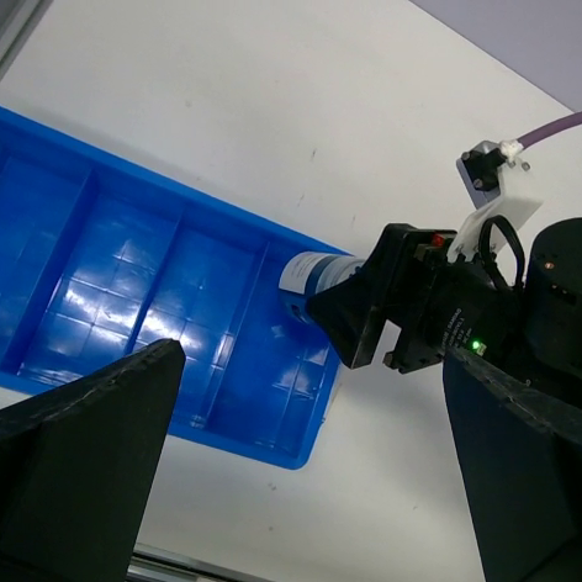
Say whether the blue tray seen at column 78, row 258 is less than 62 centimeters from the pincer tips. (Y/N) Y
